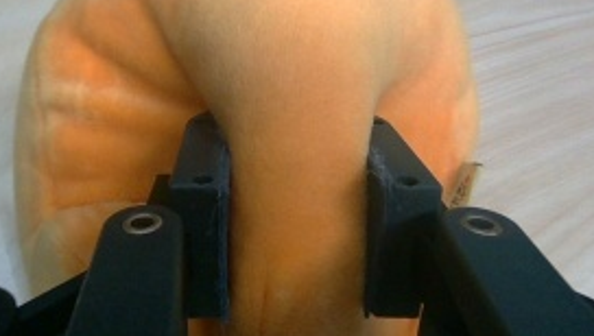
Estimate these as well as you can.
Out of the spot at pixel (265, 92) and the spot at pixel (138, 249), closest to the camera is the spot at pixel (138, 249).
The z-distance from the camera to the spot at pixel (350, 153) is 92 mm.
The segment joining the spot at pixel (464, 221) and the spot at pixel (265, 92) has a length of 42 mm.
Of the spot at pixel (18, 291) and the spot at pixel (464, 221), the shallower in depth is the spot at pixel (464, 221).
The photo places the spot at pixel (333, 142) at a depth of 91 mm.
